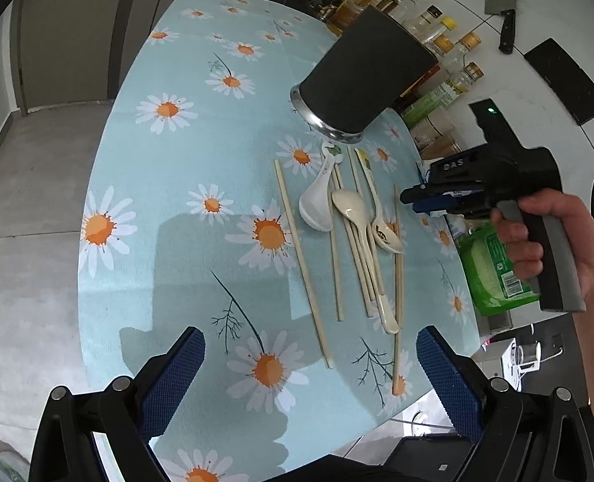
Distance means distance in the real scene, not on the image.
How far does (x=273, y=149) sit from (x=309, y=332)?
17.7 cm

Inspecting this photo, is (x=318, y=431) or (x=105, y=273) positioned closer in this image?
(x=105, y=273)

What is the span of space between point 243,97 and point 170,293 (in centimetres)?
22.9

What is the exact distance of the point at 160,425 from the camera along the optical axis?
6.3cm

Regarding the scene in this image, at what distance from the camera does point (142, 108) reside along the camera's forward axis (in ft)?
0.649

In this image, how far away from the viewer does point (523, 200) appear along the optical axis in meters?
0.163

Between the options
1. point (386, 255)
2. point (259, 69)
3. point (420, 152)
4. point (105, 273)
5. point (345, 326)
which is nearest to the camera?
point (105, 273)

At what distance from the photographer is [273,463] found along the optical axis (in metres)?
0.137

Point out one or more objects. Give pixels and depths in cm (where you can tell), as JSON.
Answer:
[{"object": "black utensil holder", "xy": [367, 73], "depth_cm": 23.8}, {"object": "cream spoon", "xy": [352, 209], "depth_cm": 25.5}, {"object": "daisy tablecloth", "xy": [210, 151], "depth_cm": 21.8}, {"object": "white spoon", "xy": [319, 201], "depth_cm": 24.5}, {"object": "knife", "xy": [502, 10]}]

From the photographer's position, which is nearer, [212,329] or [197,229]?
[212,329]

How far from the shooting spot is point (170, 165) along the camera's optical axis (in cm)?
19.3

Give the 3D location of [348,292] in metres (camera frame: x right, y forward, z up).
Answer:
(0.046, 0.230, -0.046)

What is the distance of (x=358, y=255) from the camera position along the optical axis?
0.249 metres

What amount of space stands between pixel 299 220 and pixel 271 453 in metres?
0.195

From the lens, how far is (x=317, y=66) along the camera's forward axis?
274 millimetres

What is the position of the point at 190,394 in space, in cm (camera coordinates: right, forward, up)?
(-6.9, 13.7, -9.6)

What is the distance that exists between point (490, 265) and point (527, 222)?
7.92 inches

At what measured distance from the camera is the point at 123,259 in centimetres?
14.9
